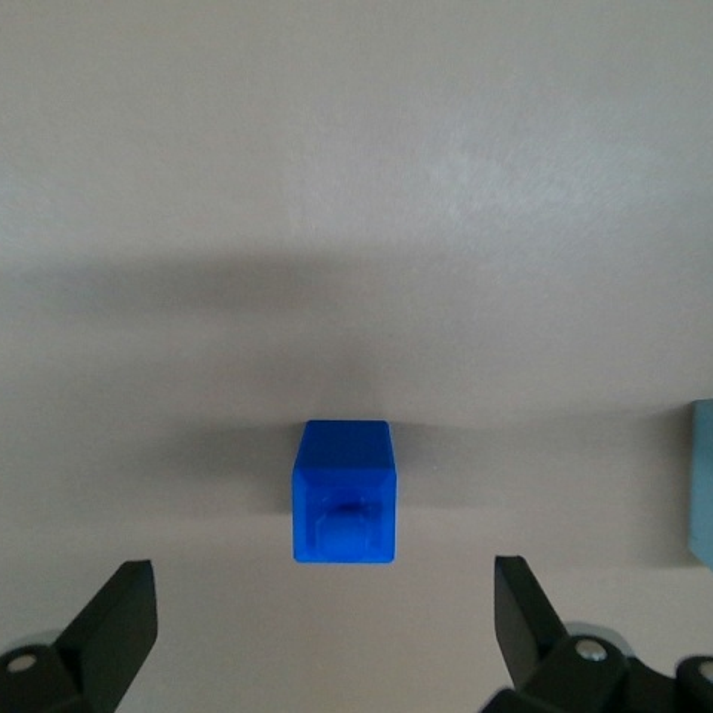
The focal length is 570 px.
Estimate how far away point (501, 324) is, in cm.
30.0
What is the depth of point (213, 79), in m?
0.275
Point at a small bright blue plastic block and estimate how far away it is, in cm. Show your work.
Position in the image: (345, 468)
Opposite edges: (293, 491), (395, 491)
Apparent span = 395 - 293 = 102 px
Physical span ≈ 4.3 cm
Distance from the camera = focal length × physical span / apparent span = 570 × 4.3 / 102 = 24.0 cm
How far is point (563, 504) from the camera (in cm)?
32.2
